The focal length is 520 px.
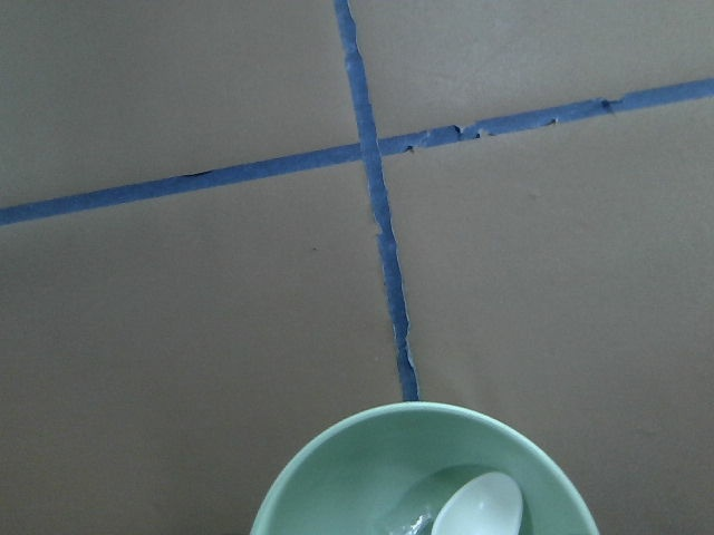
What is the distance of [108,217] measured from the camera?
305 millimetres

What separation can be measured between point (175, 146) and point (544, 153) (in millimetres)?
217

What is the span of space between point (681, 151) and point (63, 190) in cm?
36.2

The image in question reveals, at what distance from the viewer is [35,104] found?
318 millimetres

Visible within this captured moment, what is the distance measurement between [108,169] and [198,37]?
9.9 cm

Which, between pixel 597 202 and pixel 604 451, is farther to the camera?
pixel 597 202

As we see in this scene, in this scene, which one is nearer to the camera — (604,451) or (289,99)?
(604,451)

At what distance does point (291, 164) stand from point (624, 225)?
19.2cm

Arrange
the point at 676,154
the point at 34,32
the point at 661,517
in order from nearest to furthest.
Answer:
the point at 661,517 → the point at 676,154 → the point at 34,32

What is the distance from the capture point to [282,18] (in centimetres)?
31.9

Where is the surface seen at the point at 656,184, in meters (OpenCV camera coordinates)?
(0.168, -0.046, 0.291)

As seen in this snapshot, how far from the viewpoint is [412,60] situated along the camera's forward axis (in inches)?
12.23

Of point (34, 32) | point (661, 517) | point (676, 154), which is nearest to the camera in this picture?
point (661, 517)

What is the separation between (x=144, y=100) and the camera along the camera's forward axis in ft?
1.031

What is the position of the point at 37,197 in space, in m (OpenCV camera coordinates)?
(-0.193, -0.041, 0.309)

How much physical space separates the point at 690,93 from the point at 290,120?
0.765 feet

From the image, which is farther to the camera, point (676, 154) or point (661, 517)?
point (676, 154)

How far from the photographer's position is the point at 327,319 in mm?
288

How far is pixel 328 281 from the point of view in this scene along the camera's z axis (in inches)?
11.48

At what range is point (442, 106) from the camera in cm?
30.5

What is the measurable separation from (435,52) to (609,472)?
25.4cm

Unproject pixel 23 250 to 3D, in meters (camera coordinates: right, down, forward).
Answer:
(-0.198, -0.009, 0.305)

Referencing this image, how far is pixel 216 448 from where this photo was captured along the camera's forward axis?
28.1 cm
